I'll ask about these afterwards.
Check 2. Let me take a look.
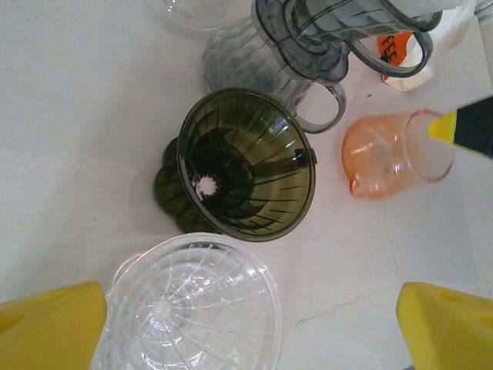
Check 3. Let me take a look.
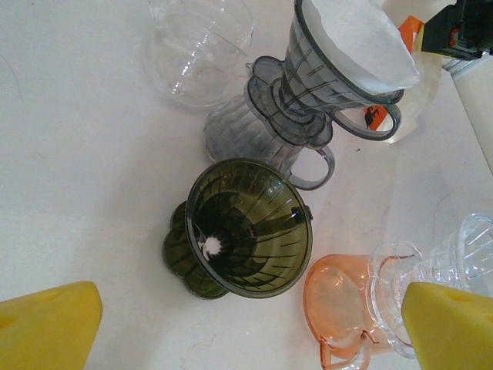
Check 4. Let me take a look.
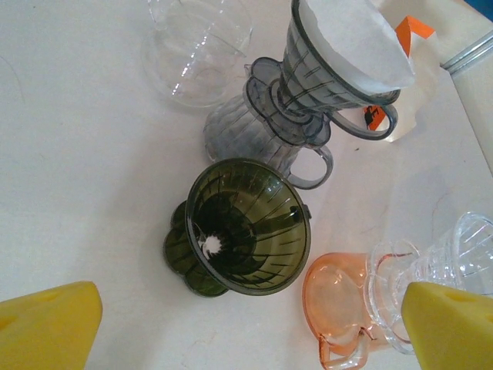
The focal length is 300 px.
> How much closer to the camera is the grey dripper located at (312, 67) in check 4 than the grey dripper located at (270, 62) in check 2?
0.031 metres
